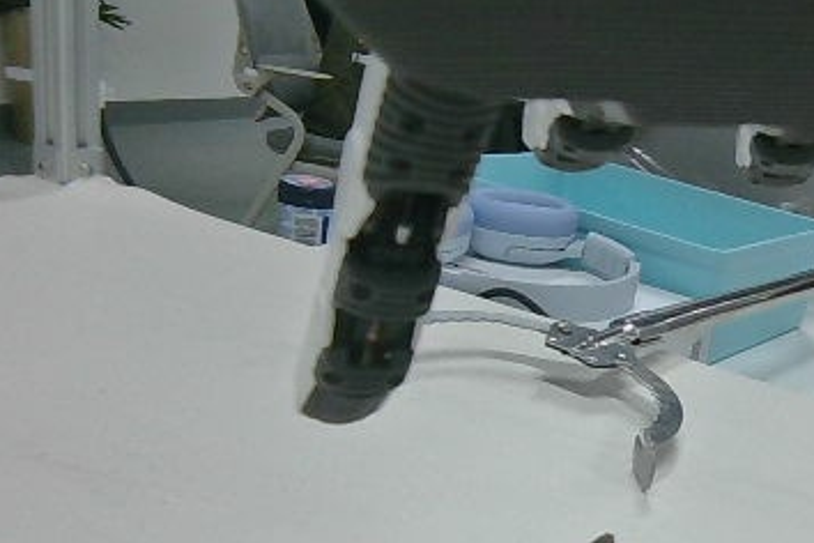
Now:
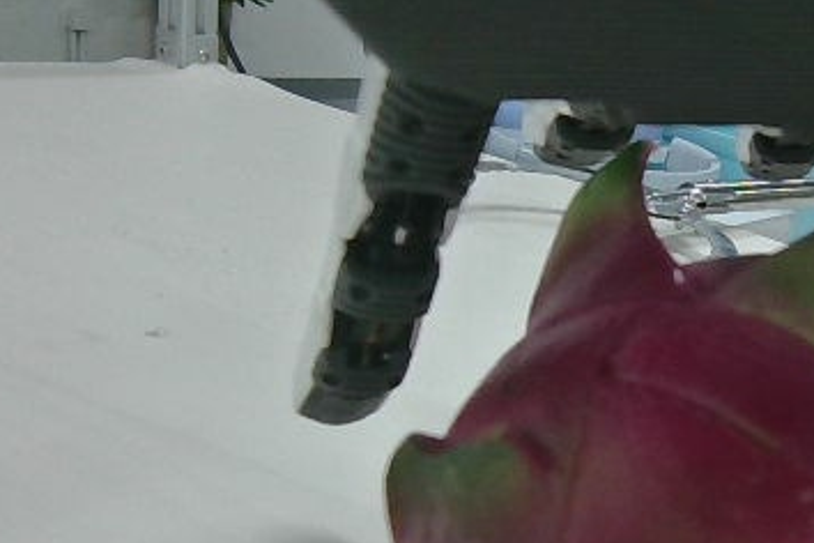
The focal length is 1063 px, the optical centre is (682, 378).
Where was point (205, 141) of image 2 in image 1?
[107, 295]
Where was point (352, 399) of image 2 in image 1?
on the gripper
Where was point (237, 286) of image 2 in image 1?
[177, 521]
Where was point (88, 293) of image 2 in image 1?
out of view
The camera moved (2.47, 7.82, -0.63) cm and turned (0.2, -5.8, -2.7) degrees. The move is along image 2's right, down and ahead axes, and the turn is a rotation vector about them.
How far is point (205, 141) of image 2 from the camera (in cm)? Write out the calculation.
In image 1: (107, 295)
Lens distortion: small
Corrected for the turn = (107, 295) rotated by (-0.2, 5.8, 2.7) degrees = (244, 279)
Disparity in y = 279 − 141 = 138 px
Pixels from centre = 279 − 378 = -99 px
Depth = (focal length × move down − pixels from centre × move ahead) / disparity = (1063 × 7.82 − (-99) × (-0.63)) / 138 = (8312.66 − 62.37) / 138 = 8250.29 / 138 = 59.8 cm
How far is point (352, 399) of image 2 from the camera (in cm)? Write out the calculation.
In image 1: it moves with the camera, so can't triangulate
Depth by eye ≈ 16.5 cm
